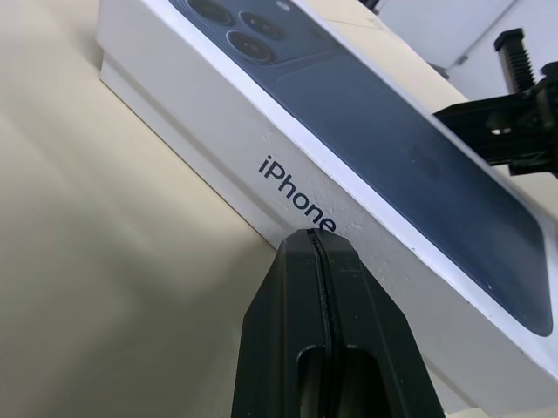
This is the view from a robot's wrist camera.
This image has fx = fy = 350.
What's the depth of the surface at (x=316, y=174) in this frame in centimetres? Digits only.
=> 9.1
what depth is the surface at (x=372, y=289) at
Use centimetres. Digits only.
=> 7.0
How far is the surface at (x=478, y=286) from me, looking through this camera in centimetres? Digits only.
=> 9.0
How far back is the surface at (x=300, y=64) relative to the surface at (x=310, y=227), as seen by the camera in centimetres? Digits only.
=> 2.2
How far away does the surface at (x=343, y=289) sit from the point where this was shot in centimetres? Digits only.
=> 6.6
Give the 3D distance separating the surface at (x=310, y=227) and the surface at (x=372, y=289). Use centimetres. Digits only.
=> 3.4
